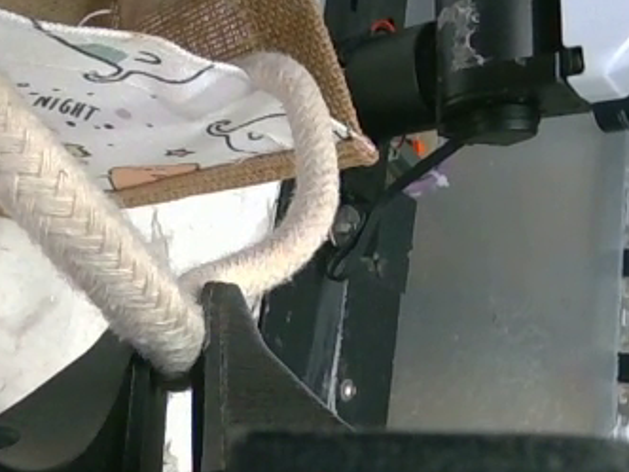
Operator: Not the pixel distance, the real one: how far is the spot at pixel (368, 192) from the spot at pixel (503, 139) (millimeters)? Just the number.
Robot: 100
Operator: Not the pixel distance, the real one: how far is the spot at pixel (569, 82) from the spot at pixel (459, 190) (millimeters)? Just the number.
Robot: 218
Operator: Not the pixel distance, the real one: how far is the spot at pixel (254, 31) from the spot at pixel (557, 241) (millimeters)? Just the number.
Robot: 537
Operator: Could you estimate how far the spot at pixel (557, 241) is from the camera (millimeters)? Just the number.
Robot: 702
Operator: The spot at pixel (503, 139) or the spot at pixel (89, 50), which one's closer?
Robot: spot at pixel (89, 50)
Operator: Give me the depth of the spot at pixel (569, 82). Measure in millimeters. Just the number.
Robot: 359
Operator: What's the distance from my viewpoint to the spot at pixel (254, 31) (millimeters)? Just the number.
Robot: 224
